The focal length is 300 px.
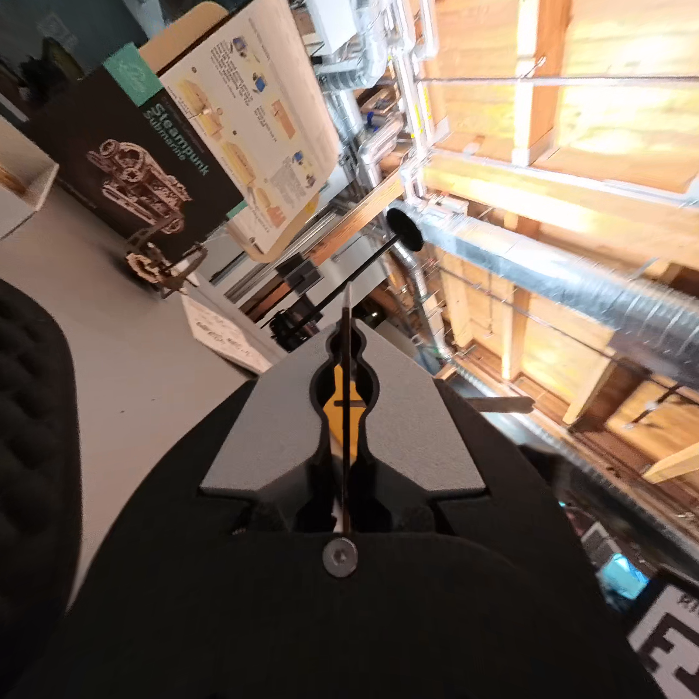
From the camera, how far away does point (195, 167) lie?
40.8 centimetres

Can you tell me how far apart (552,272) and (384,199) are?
1918mm

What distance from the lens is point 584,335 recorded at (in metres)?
3.976

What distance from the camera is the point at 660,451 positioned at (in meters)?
4.410

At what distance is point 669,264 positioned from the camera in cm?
226.4

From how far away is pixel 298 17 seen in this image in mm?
2955

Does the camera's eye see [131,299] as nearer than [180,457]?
No

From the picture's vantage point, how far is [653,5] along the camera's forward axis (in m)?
1.686

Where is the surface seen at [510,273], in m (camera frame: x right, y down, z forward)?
(1.557, -0.740, 2.885)

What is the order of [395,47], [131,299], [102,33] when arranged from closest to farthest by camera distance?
[131,299] → [395,47] → [102,33]

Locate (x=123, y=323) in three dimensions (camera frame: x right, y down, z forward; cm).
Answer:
(-18.7, -2.2, 24.5)

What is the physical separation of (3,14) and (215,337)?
17.680 feet

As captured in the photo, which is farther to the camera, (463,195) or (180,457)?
(463,195)

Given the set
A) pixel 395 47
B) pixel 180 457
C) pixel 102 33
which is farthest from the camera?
pixel 102 33

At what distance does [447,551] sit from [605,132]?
3.375m

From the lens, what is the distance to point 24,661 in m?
0.069

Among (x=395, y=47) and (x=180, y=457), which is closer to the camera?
(x=180, y=457)

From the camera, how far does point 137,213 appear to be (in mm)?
405

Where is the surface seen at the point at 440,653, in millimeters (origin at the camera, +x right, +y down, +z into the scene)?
(12, 41, 40)

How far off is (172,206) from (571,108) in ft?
10.568

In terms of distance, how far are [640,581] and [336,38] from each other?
7.730 m

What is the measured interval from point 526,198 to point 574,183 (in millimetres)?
321

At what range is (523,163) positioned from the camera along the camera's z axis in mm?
2596
